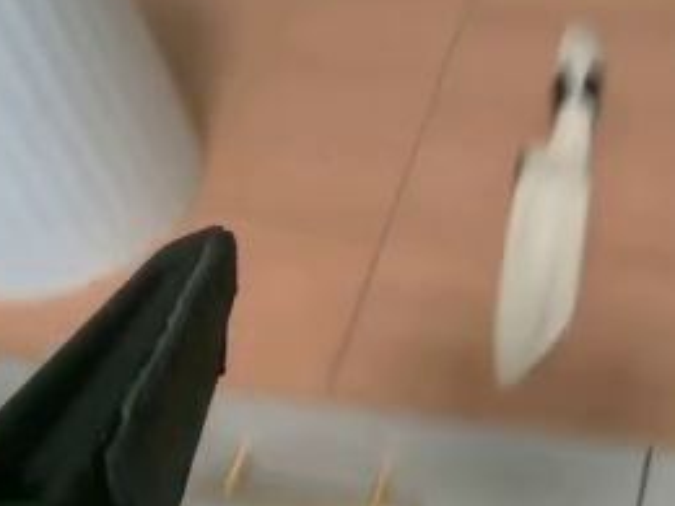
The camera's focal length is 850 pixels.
- Out of the spot at pixel [473, 99] and the spot at pixel [528, 390], which one is the farther away? Use a full sentence.
- Of the spot at pixel [473, 99] and the spot at pixel [528, 390], the more distant from the viewpoint is the spot at pixel [473, 99].
- Give me the depth of the spot at pixel [588, 359]. Use a full sentence.
- Looking through the camera, the spot at pixel [588, 359] is about 42.8 centimetres away.
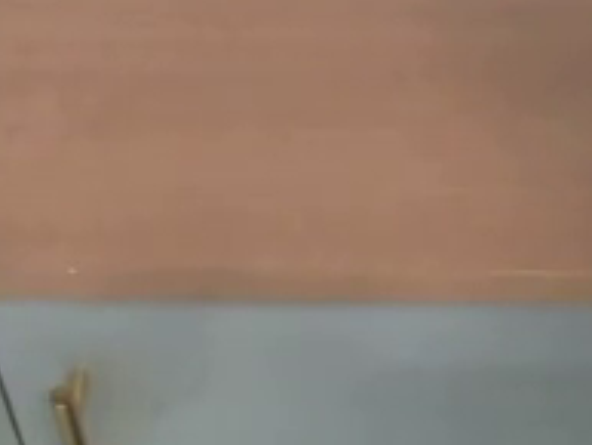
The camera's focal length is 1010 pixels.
- Out of the spot at pixel [188, 53] and the spot at pixel [584, 280], which one is the farther away? Use a full sentence.
- Of the spot at pixel [188, 53] and the spot at pixel [584, 280], the more distant from the viewpoint is the spot at pixel [188, 53].
- Give me the depth of the spot at pixel [535, 13]. Use a full sentence.
- Looking through the camera, the spot at pixel [535, 13] is about 53.0 centimetres away.
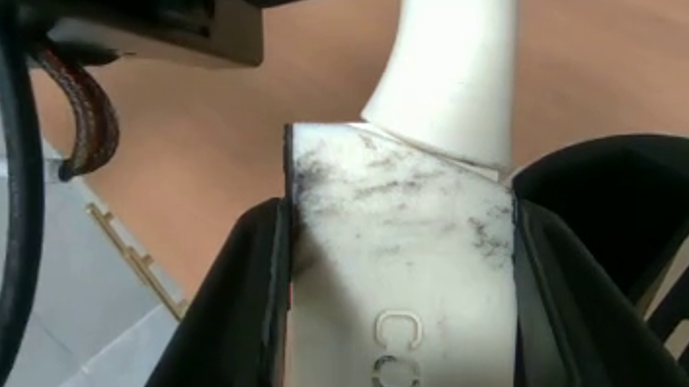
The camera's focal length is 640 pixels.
- Out of the spot at pixel [121, 325] and the spot at pixel [6, 317], which one is the farther away? Use a full sentence.
- Of the spot at pixel [121, 325] and the spot at pixel [6, 317], the more distant from the viewpoint is the spot at pixel [121, 325].
- Give me the depth of the spot at pixel [385, 10]. Use a full sentence.
- Looking through the camera, the spot at pixel [385, 10] is about 76.6 centimetres away.
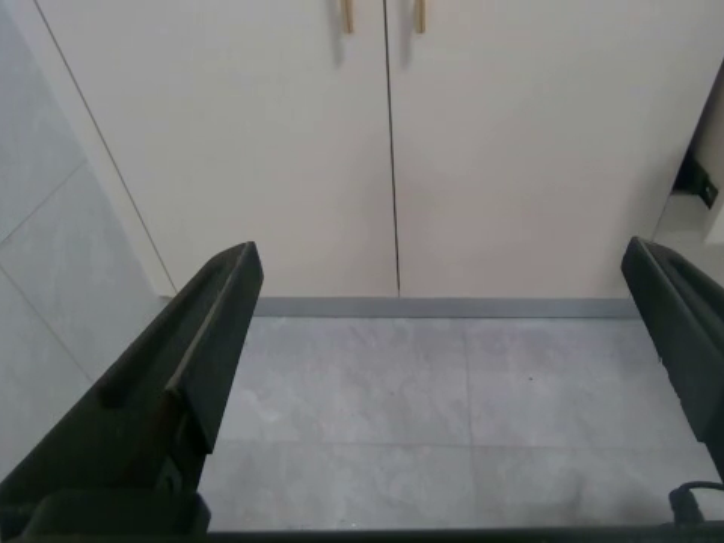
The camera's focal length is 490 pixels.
- Out of the spot at pixel [490, 24] and the spot at pixel [294, 481], which one is the farther away? Use a full sentence.
- Of the spot at pixel [490, 24] and the spot at pixel [294, 481], the more distant from the viewpoint is the spot at pixel [294, 481].
- Give me the depth of the spot at pixel [641, 518]. Use a full sentence.
- Looking through the camera, the spot at pixel [641, 518] is about 69.4 centimetres away.
